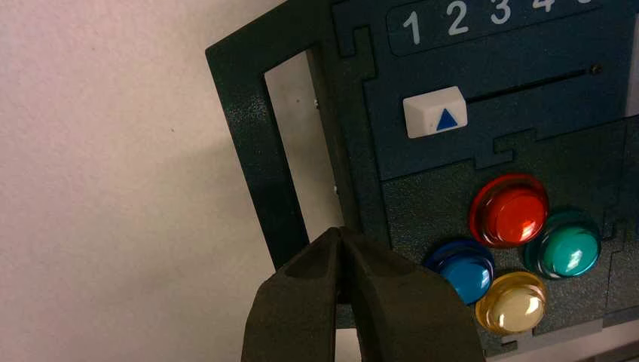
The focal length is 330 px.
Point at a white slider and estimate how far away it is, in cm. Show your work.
Location: (434, 112)
Endpoints: (405, 119), (466, 104)
Size in pixels = sqrt((466 - 405)^2 + (119 - 104)^2) = 63 px
True size: about 2.0 cm
Depth = focal length * true size / size in pixels = 330 * 2.0 / 63 = 10.5 cm
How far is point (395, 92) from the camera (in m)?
0.110
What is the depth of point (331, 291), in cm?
8.2
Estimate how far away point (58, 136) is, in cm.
19.0
